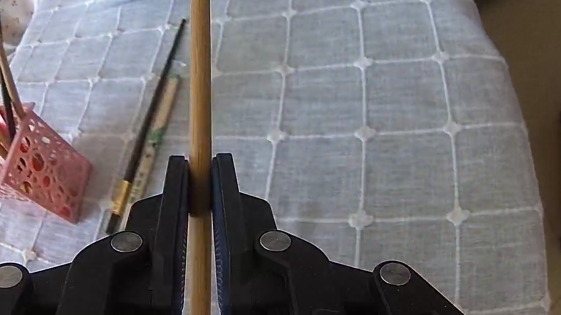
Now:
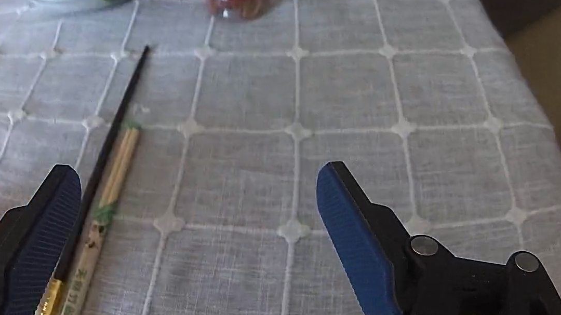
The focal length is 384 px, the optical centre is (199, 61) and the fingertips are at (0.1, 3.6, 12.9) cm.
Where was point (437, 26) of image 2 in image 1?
out of view
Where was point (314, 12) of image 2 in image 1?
out of view
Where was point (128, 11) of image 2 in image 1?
out of view
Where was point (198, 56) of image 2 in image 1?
[219, 23]
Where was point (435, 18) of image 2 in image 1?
out of view
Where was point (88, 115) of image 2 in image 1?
[144, 73]
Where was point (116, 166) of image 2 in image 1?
[164, 104]
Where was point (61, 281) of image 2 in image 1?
[128, 181]
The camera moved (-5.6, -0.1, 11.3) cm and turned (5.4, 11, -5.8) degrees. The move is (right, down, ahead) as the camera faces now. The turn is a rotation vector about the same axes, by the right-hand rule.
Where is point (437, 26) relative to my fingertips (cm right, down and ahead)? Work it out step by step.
Match in image 1: out of view, so can't triangulate
Estimated depth: about 28.2 cm
Right of the camera: about 20.4 cm
Down from the camera: about -3.0 cm
Offset = (right, down, depth) - fingertips = (20.4, -3.0, 28.2) - (0.1, 3.6, 12.9) = (20.3, -6.6, 15.3) cm
Would closing now pinch that exact spot? no
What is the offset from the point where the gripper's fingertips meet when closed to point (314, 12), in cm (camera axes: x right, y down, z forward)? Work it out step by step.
Match in image 1: out of view, so can't triangulate
Estimated depth: about 31.9 cm
Right of the camera: about 9.8 cm
Down from the camera: about -4.3 cm
Offset = (right, down, depth) - fingertips = (9.8, -4.3, 31.9) - (0.1, 3.6, 12.9) = (9.7, -7.9, 19.0) cm
Would closing now pinch that exact spot? no
